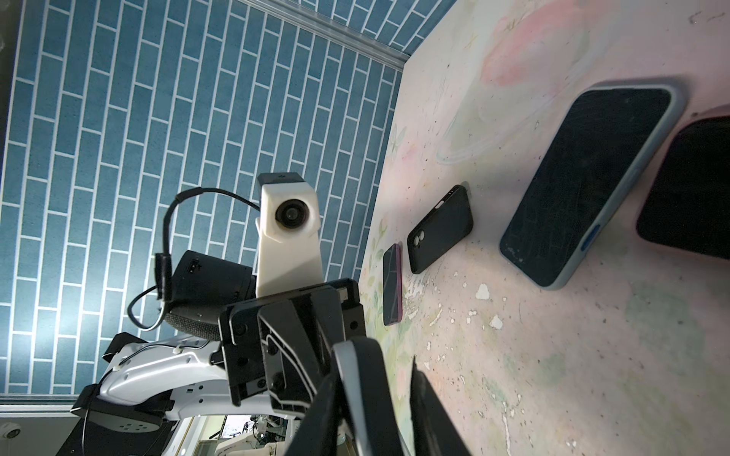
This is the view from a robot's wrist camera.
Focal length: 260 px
the black phone case located at (447, 224) lateral offset = Right 11.6 cm.
the black phone case located at (447, 224) z-depth = 37.7 cm.
